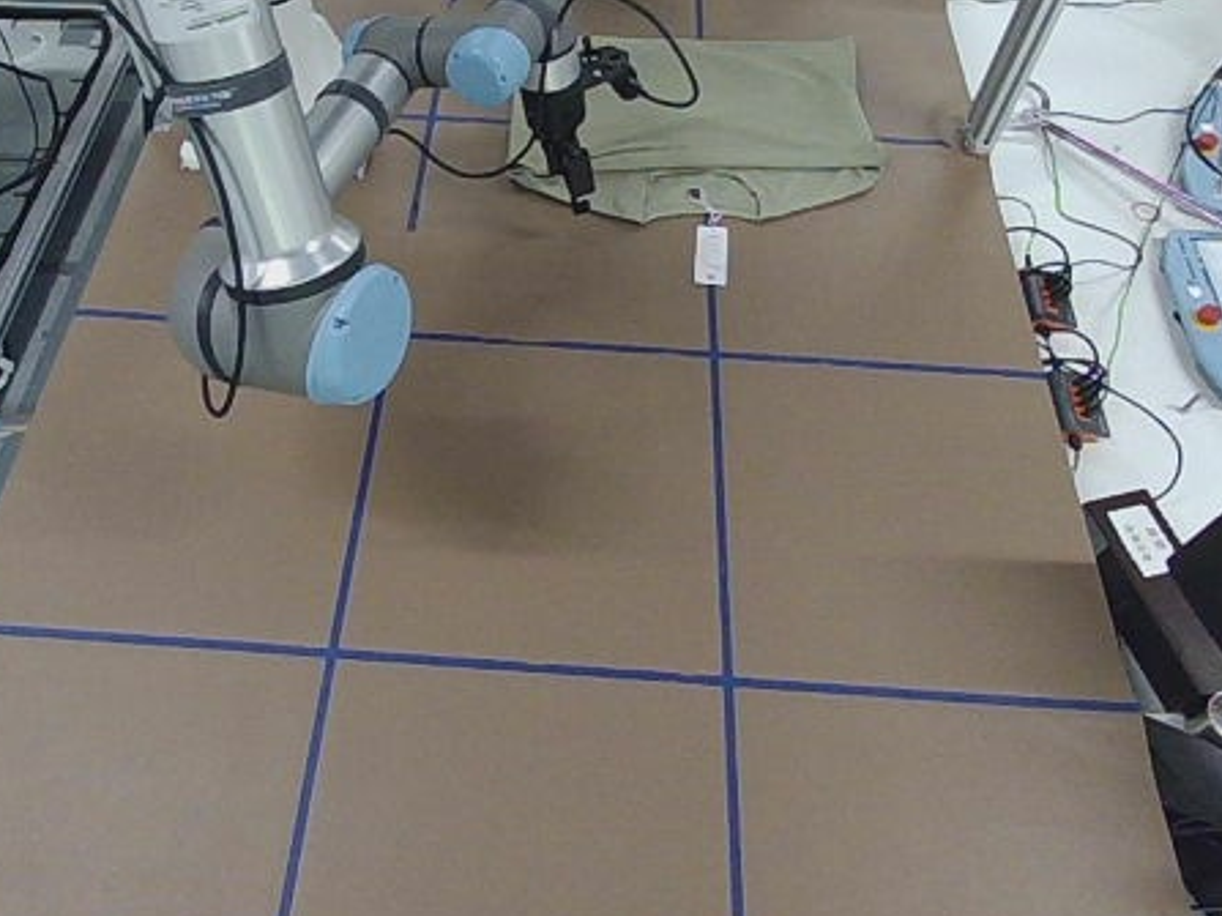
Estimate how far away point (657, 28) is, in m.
1.610
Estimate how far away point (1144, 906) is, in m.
0.891
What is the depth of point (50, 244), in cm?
237.0
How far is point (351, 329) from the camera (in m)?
0.783
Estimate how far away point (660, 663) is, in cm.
101.6
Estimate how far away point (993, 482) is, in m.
1.136
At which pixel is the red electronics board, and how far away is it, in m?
(1045, 291), 1.375 m
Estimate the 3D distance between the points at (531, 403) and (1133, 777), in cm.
70.5
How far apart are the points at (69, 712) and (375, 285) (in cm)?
54.9
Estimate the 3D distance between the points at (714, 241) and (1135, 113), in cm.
84.4
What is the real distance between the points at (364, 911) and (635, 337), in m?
0.691
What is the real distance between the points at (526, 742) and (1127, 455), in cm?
85.2
